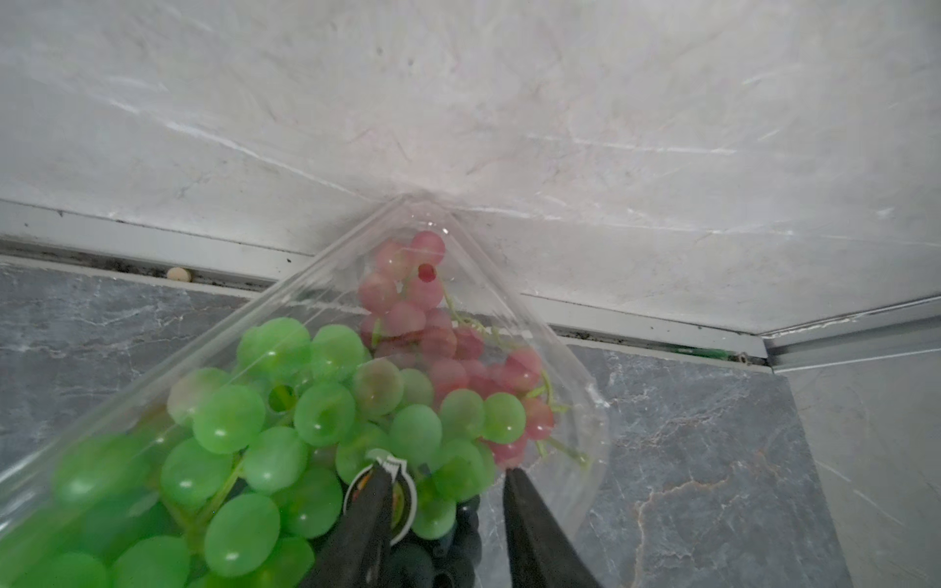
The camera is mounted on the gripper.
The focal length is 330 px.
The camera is 201 mm above the floor.
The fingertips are 101 mm off the floor.
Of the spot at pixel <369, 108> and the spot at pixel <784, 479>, the spot at pixel <369, 108> is higher.
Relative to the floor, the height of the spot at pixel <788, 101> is 161 mm.
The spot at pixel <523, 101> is 129 mm above the floor.
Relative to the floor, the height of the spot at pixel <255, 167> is 60 mm.
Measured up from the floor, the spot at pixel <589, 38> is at 153 mm.
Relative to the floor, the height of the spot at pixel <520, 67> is 138 mm.
